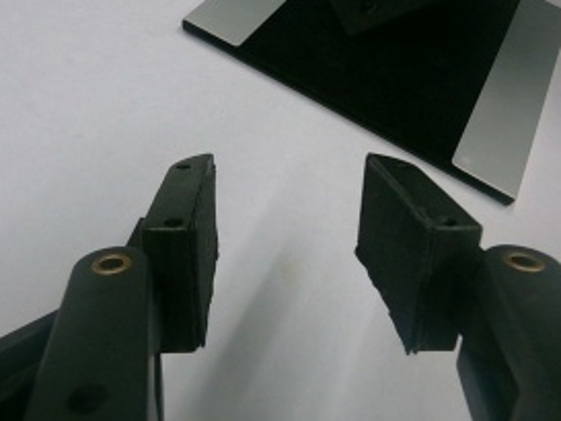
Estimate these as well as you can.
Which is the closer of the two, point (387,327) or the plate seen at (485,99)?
point (387,327)

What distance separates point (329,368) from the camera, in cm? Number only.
13.3

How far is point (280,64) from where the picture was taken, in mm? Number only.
195

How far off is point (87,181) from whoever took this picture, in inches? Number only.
5.9

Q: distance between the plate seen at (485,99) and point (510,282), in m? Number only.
0.168

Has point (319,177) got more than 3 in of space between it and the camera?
yes

